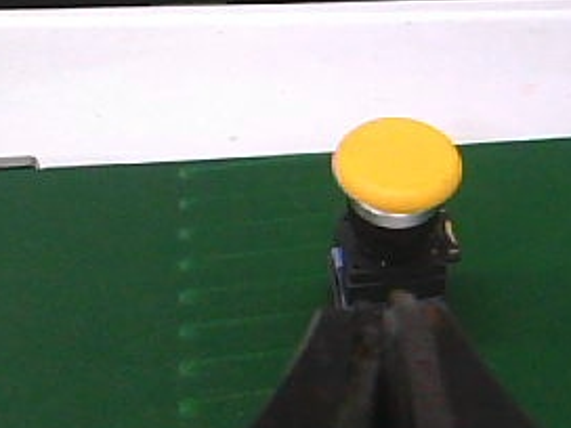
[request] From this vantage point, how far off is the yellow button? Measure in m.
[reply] About 0.305 meters
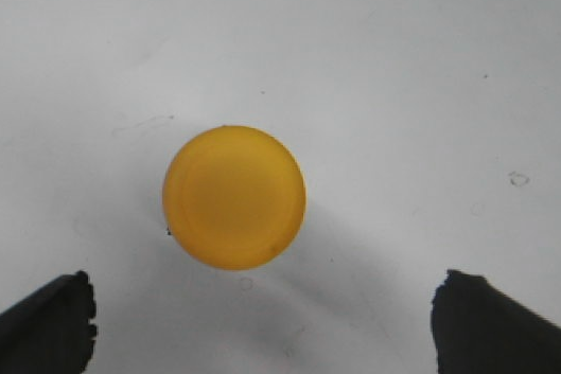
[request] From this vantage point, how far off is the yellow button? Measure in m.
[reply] About 0.138 meters
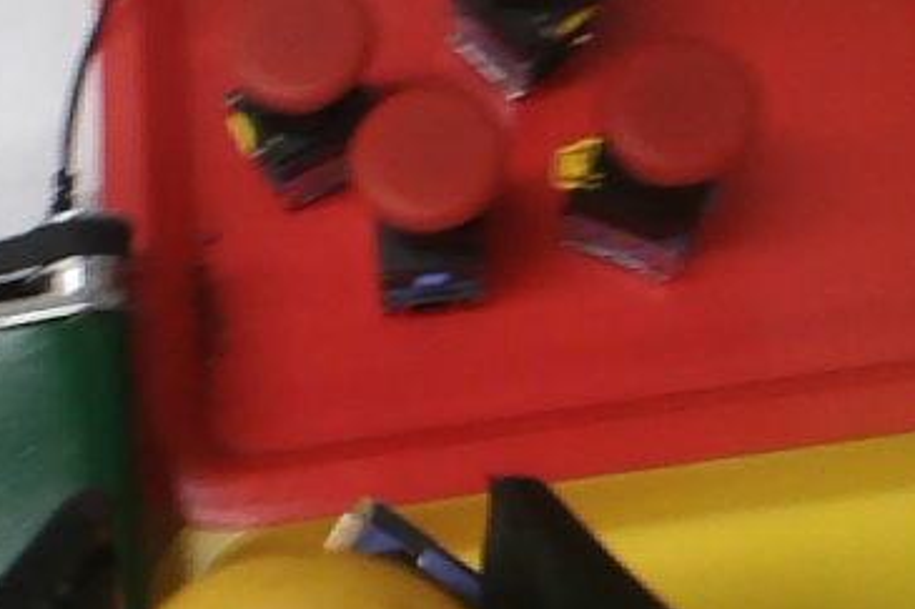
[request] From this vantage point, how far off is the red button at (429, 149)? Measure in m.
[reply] About 0.297 meters
